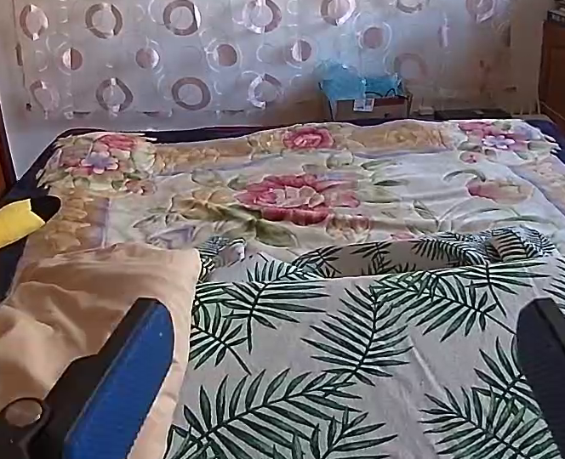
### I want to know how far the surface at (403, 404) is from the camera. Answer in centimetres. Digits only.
31.3

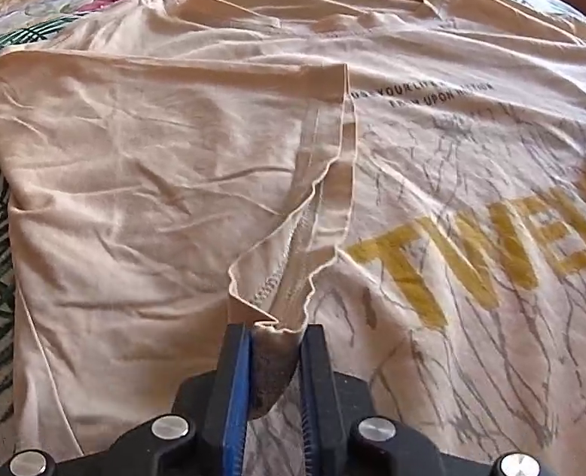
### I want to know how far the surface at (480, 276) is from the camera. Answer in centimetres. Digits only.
16.3

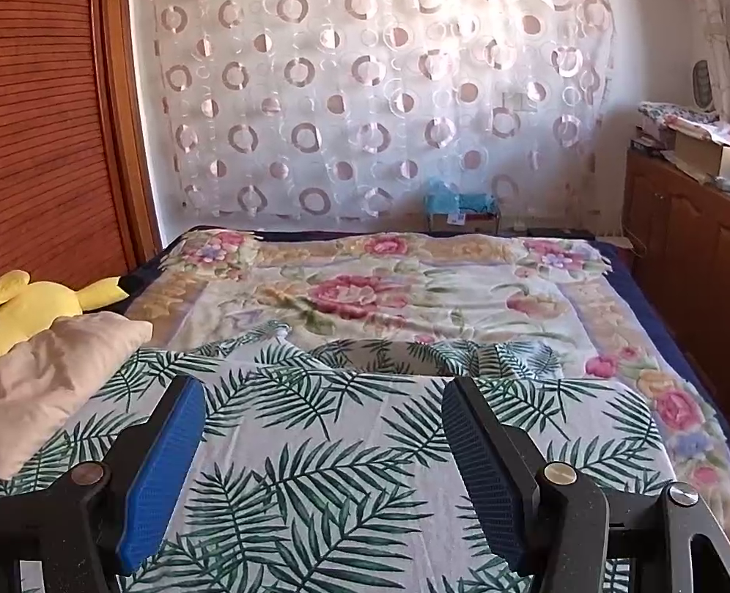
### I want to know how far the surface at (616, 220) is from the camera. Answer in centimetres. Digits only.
190.5

